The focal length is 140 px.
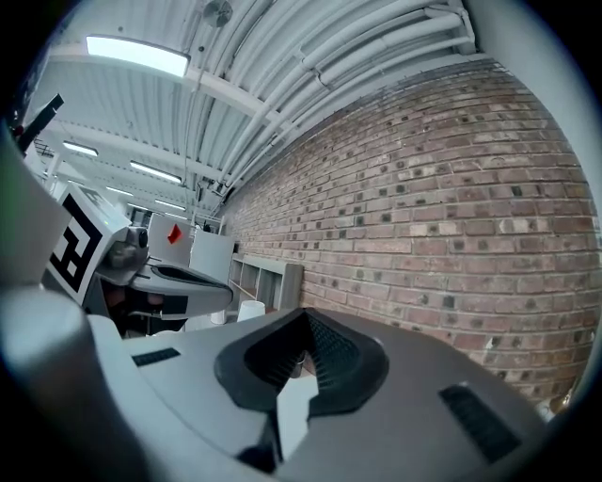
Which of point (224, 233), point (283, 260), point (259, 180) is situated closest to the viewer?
point (283, 260)

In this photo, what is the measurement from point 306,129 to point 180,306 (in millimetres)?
1528

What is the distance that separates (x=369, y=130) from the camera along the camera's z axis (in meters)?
0.655

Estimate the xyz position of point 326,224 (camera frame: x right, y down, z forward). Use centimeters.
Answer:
(11.3, -8.2, 74.7)

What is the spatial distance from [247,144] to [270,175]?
0.726m

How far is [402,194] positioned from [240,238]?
5.803 ft

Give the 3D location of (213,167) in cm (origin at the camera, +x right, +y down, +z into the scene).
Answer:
(-182.2, -143.8, 235.0)

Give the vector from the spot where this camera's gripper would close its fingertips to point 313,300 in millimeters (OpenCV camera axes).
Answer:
(49, 258, 590)

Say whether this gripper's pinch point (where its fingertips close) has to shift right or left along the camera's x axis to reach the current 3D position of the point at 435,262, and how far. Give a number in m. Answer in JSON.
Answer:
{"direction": "right", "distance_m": 0.429}

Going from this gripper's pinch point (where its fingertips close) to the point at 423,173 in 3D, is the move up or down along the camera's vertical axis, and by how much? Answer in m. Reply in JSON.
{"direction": "up", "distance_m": 0.311}

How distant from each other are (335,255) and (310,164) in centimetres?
71.0

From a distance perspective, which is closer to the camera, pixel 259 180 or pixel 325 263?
pixel 325 263

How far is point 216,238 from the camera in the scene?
4.956 feet

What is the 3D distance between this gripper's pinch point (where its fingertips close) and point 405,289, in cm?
48.5

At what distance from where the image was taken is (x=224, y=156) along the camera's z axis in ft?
6.687

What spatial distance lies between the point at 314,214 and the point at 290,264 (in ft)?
1.064

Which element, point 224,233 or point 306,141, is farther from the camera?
point 224,233

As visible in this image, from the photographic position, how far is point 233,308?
1.258 meters

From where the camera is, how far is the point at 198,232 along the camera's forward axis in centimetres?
136.2

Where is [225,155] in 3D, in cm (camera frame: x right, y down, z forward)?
(-134.7, -141.5, 201.2)

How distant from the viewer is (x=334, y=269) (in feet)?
2.142

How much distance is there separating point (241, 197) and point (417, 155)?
2.343 meters

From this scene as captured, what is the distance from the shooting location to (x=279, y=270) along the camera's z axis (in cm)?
74.0

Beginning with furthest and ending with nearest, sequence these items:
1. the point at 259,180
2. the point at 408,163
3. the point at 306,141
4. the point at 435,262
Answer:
1. the point at 259,180
2. the point at 306,141
3. the point at 408,163
4. the point at 435,262

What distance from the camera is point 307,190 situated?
93.6 cm

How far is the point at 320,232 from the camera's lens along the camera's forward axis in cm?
77.0

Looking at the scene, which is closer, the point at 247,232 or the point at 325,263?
the point at 325,263
